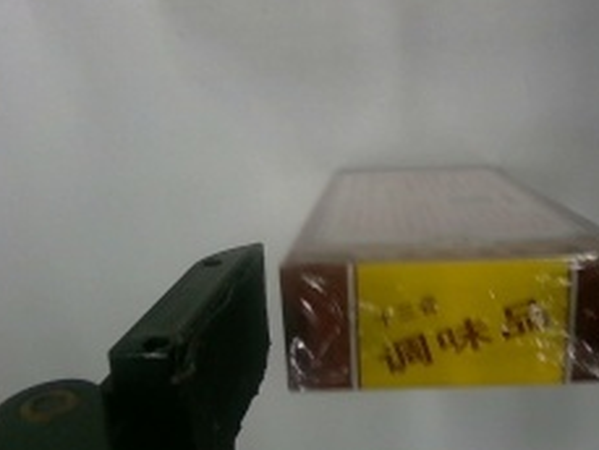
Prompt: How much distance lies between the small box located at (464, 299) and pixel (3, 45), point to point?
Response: The estimated distance from pixel (3, 45) to the small box located at (464, 299) is 19.1 cm.

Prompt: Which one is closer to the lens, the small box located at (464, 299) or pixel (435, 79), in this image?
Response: Between the small box located at (464, 299) and pixel (435, 79), the one closer to the camera is the small box located at (464, 299).

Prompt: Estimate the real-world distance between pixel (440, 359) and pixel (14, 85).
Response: Pixel (440, 359) and pixel (14, 85) sit about 18.7 cm from each other.

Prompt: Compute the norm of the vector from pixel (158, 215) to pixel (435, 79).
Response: Measured in 3D, the distance from pixel (158, 215) to pixel (435, 79) is 11.2 cm.

